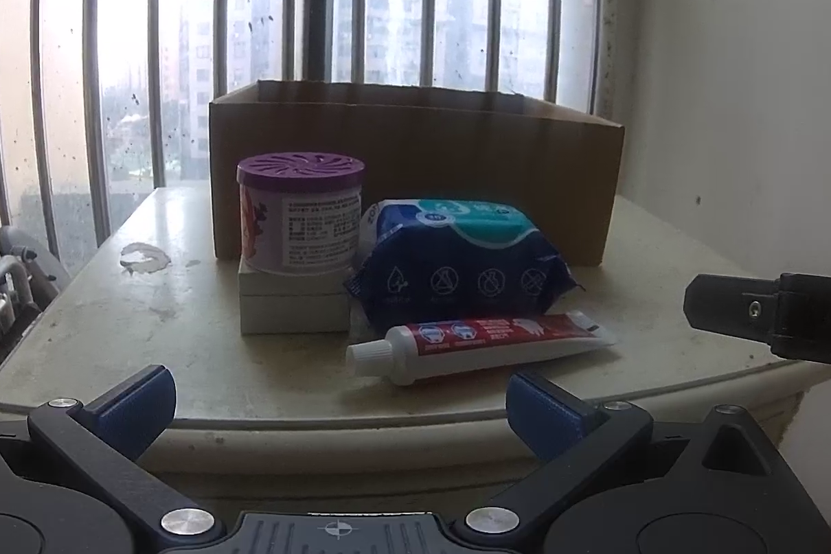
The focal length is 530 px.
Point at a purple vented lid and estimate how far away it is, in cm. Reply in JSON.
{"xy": [303, 170], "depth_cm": 25.0}
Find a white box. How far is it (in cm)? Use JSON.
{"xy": [276, 303], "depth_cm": 26.3}
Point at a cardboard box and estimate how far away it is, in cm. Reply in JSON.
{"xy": [551, 160], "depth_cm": 34.9}
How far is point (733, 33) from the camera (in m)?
0.688
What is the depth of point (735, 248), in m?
0.760
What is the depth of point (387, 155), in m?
0.337
